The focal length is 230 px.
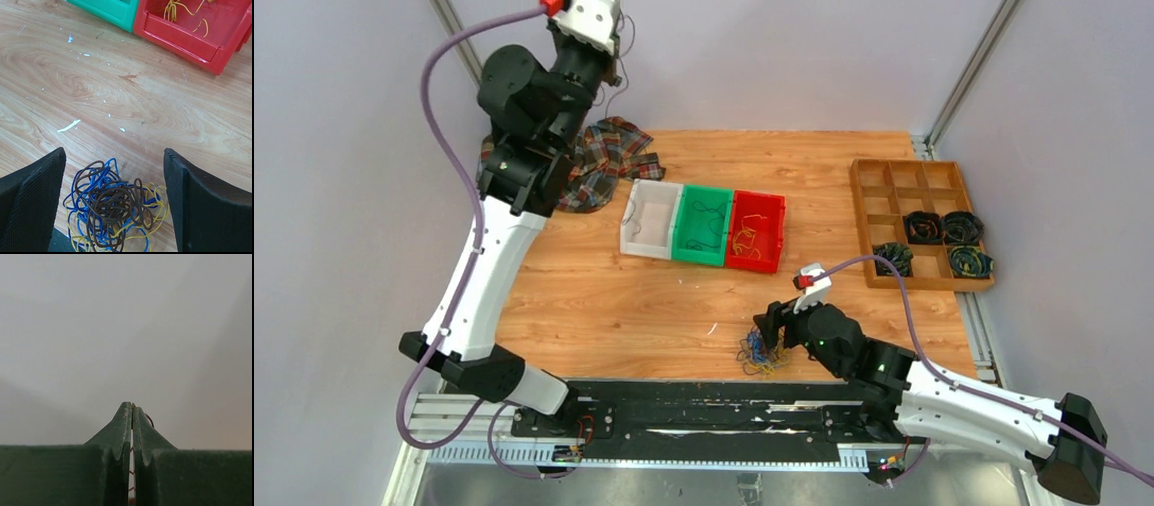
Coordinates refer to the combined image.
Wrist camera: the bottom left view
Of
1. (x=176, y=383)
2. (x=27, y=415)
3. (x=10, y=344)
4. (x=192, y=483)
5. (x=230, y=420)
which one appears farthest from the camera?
(x=230, y=420)

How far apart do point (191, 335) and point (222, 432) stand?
342 millimetres

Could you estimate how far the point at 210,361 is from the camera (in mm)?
583

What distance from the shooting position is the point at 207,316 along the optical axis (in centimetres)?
52.6

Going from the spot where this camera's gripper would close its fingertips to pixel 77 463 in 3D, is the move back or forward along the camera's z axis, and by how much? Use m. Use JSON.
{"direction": "back", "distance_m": 0.116}

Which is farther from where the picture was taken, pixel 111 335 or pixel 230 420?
pixel 230 420

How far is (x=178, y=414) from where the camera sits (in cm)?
63.5

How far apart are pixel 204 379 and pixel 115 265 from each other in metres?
0.359

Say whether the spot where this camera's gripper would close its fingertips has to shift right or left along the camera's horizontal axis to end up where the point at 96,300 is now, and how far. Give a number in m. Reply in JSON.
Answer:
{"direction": "left", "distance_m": 0.064}

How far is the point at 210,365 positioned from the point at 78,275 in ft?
1.254

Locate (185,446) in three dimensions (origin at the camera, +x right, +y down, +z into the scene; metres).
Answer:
(0.186, 0.207, 0.690)

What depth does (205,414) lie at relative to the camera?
2.145ft

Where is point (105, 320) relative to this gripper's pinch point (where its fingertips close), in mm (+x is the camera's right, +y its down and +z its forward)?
(-47, -147, 334)

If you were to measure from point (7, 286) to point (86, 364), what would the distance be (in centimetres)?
20.9

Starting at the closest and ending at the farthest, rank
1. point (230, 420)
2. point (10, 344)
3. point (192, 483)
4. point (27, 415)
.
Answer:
point (192, 483), point (10, 344), point (27, 415), point (230, 420)

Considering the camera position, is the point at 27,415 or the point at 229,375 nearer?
the point at 27,415

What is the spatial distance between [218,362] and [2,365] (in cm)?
51.7

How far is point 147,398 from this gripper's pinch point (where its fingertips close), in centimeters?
44.9

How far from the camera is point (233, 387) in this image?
2.080 feet

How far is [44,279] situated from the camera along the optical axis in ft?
1.408

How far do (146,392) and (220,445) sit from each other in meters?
0.336

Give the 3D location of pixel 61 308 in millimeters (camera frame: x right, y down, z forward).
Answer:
(-128, -143, 457)

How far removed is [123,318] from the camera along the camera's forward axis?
489mm

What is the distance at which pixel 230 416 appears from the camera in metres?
0.676

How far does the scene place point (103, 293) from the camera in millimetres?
460

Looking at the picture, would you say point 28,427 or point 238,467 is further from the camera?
point 28,427

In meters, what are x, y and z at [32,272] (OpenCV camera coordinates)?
(-0.171, -0.197, 0.421)
